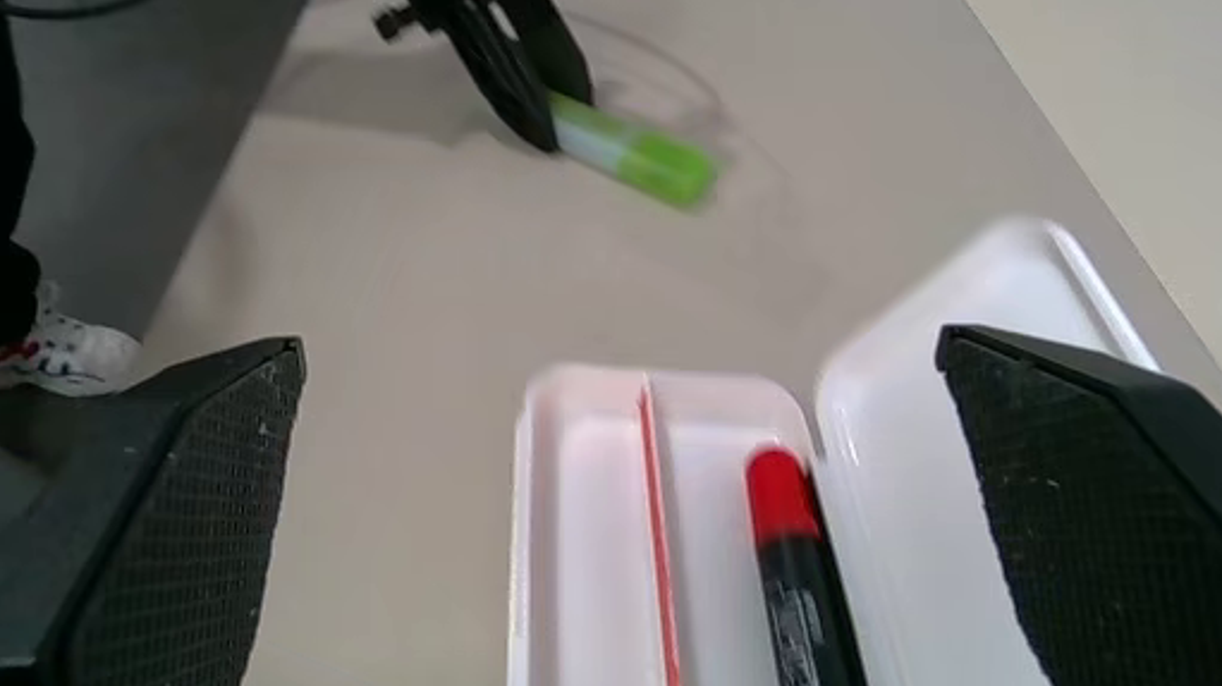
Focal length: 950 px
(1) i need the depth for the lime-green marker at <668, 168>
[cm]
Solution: 39 cm
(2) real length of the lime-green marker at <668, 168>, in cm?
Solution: 7 cm
